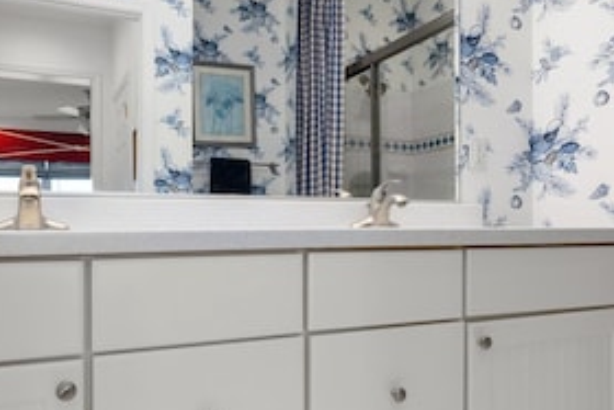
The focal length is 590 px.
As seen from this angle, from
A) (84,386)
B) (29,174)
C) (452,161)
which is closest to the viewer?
(84,386)

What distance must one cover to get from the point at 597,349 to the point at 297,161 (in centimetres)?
87

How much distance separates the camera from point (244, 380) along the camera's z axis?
0.97 m

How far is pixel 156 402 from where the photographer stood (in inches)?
35.5

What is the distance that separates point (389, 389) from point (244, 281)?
357 mm

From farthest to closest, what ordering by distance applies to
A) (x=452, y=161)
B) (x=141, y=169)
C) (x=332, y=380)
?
(x=452, y=161)
(x=141, y=169)
(x=332, y=380)

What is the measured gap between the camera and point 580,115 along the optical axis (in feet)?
6.25

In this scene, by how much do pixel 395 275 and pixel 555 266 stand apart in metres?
0.42

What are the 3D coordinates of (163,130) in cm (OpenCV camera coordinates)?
(-36, -18, 148)

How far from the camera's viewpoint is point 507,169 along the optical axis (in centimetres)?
201

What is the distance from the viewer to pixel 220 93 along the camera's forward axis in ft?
5.07

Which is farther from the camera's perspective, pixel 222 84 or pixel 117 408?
pixel 222 84

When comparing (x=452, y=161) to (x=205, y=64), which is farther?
(x=452, y=161)

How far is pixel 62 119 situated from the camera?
136 centimetres

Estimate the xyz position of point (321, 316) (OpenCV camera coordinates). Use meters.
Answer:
(0.02, 0.20, 1.04)

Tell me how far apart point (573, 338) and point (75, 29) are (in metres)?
1.35

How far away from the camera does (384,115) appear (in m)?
1.79

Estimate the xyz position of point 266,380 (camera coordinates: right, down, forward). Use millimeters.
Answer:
(-69, 298, 985)

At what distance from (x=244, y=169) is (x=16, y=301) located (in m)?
0.81

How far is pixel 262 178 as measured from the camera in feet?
5.18

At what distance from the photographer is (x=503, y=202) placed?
199cm

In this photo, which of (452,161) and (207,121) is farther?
(452,161)

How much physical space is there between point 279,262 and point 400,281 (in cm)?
25
